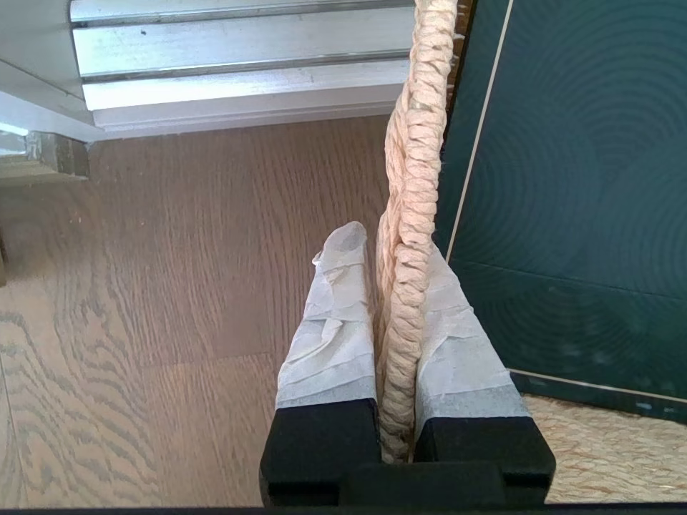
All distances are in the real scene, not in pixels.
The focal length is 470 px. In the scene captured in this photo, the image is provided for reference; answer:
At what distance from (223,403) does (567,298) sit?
0.412 m

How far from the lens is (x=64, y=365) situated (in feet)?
1.526

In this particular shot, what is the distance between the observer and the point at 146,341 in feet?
1.554

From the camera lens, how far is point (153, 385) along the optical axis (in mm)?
482

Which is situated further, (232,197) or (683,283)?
(232,197)

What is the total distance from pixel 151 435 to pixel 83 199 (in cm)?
25.4

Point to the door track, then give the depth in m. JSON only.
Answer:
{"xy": [237, 64], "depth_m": 0.383}

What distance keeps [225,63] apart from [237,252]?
0.591ft

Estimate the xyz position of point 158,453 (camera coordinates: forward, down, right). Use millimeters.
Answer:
(493, 211, -200)

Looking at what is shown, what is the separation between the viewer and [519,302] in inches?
6.84

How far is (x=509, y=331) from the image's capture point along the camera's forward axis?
0.177m

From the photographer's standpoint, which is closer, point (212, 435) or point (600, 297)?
point (600, 297)

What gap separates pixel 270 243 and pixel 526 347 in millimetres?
336

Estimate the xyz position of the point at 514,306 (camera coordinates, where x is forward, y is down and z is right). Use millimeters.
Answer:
(175, 18, 63)

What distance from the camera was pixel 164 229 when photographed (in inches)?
18.12

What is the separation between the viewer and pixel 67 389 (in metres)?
0.469

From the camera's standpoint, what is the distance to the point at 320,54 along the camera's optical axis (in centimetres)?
39.1
